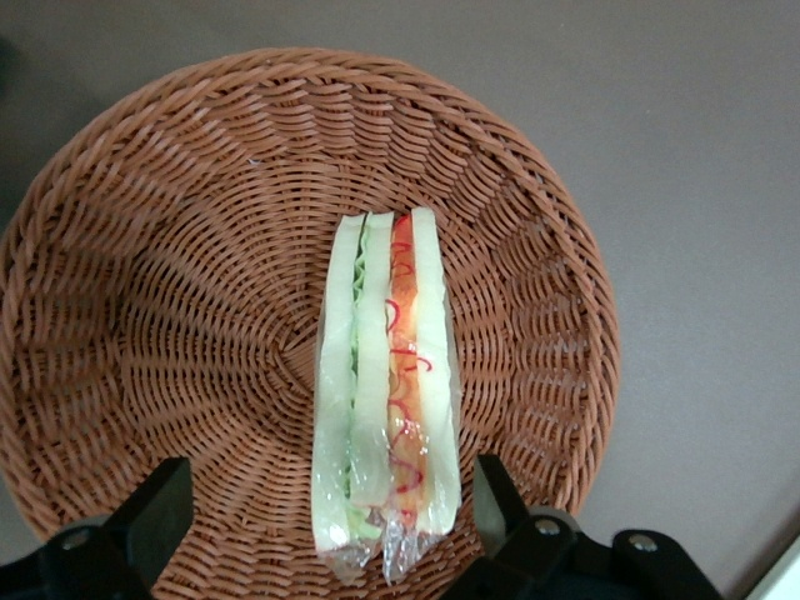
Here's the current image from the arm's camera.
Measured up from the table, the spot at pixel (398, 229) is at 4.7 cm.
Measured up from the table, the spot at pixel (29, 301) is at 4.9 cm.
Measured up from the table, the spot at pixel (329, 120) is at 3.6 cm.
